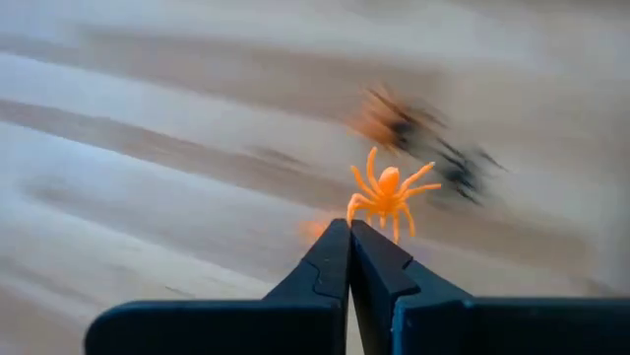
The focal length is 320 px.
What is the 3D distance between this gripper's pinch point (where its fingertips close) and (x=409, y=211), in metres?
0.055

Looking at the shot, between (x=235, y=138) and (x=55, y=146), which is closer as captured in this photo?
(x=235, y=138)

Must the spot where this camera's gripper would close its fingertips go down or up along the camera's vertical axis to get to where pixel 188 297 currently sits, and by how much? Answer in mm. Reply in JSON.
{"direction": "down", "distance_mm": 46}

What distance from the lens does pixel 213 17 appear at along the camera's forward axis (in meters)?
0.179

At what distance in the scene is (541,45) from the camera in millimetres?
147

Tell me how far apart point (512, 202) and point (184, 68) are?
184mm

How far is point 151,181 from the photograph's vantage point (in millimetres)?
181

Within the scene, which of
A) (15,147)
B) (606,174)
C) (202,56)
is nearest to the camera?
(606,174)

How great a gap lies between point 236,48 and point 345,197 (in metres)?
0.101

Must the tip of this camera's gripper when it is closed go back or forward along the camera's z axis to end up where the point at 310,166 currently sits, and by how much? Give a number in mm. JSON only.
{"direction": "forward", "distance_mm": 55}

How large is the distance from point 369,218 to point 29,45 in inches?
9.39

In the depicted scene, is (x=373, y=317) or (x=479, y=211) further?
(x=479, y=211)

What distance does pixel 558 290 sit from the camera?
0.462 feet

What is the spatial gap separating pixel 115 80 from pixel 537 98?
0.228 metres

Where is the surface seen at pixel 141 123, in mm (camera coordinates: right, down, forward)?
(-104, -31, 184)

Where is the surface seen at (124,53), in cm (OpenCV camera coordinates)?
(-11.7, -7.4, 18.9)

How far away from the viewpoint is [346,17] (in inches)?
6.51

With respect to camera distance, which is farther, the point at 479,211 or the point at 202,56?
the point at 202,56

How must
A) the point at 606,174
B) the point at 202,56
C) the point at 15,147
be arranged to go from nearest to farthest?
the point at 606,174
the point at 202,56
the point at 15,147

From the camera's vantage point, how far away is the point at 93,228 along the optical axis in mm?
186

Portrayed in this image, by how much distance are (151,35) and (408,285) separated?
0.199 metres

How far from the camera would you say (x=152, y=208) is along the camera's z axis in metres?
0.180

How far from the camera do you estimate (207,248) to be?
0.172 meters

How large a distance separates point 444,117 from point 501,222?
5.5 cm

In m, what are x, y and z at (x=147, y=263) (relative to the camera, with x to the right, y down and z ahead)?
(-0.098, 0.048, 0.179)

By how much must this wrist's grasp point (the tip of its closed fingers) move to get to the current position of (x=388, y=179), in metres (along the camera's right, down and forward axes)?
(0.022, -0.017, 0.047)

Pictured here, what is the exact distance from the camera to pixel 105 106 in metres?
0.189
